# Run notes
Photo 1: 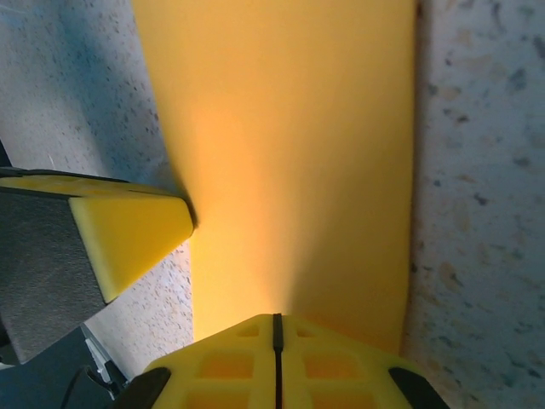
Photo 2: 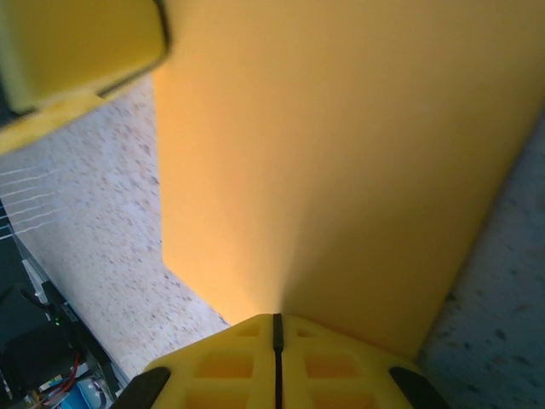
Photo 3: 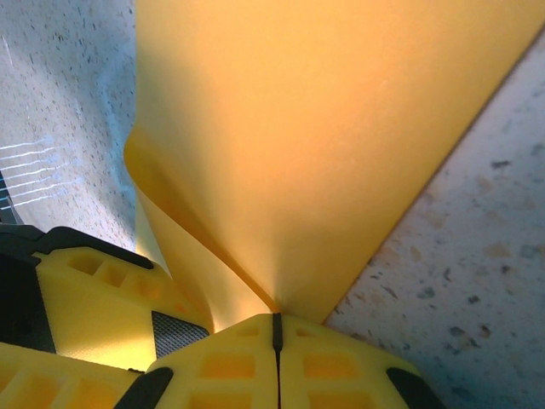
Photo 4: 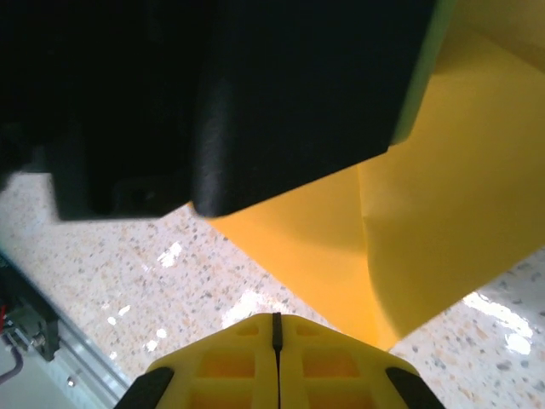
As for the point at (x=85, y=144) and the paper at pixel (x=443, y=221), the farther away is the paper at pixel (x=443, y=221).
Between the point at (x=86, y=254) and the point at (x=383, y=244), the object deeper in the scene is the point at (x=86, y=254).
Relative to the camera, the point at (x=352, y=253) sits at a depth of 0.119 metres.
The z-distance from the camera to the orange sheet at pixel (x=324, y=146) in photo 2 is 0.067 metres.
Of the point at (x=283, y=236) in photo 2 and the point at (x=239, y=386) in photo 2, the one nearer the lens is the point at (x=239, y=386) in photo 2.
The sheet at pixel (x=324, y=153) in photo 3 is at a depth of 0.066 metres.
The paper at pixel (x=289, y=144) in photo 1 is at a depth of 0.078 metres.
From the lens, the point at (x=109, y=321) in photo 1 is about 0.382 metres away.
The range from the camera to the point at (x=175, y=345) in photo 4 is 0.202 metres.
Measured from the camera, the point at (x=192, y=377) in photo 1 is 0.060 metres away.
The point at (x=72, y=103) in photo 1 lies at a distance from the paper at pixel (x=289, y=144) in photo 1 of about 0.170 metres.
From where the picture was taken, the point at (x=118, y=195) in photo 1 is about 0.109 metres away.
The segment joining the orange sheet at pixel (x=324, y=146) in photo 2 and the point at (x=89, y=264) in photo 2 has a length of 0.242 metres.
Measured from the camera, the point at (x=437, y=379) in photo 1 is 0.073 metres away.
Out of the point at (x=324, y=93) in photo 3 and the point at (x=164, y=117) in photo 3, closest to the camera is the point at (x=324, y=93) in photo 3.
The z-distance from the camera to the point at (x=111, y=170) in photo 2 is 0.152 metres.
